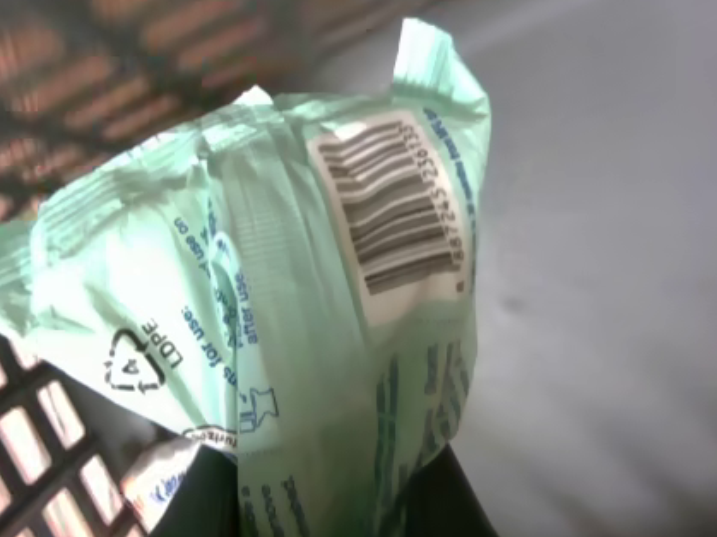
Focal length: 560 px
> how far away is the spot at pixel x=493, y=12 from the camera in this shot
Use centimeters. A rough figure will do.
20 cm
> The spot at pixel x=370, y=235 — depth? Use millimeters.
73 mm
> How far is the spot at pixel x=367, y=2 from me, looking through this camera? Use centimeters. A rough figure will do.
16 cm
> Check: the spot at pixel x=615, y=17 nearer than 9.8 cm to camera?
No
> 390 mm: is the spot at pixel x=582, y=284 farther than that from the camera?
No
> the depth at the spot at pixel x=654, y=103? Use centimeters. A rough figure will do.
22 cm
